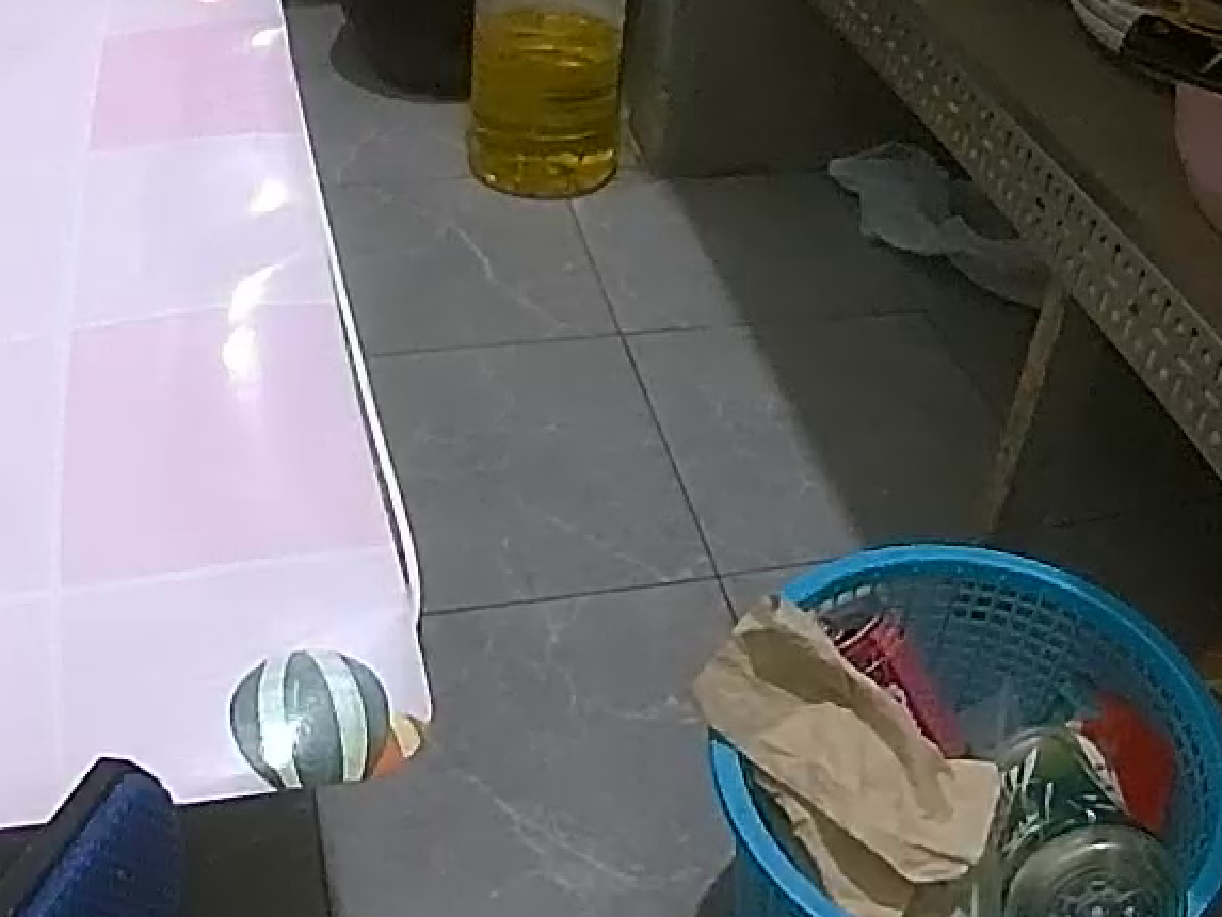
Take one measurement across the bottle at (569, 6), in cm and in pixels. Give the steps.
True size ≈ 15.0 cm
Edges: (476, 2), (625, 9)
Size in the image = √((625 - 476)² + (9 - 2)²) = 149 px
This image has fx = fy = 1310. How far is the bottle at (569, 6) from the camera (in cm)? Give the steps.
Distance from the camera = focal length × true size / size in the image = 1310 × 15.0 / 149 = 131.9 cm
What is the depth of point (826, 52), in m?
1.330
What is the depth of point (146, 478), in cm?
28.0
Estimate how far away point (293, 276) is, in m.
0.351
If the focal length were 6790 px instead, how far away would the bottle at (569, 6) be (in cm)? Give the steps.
Distance from the camera = focal length × true size / size in the image = 6790 × 15.0 / 149 = 683.6 cm
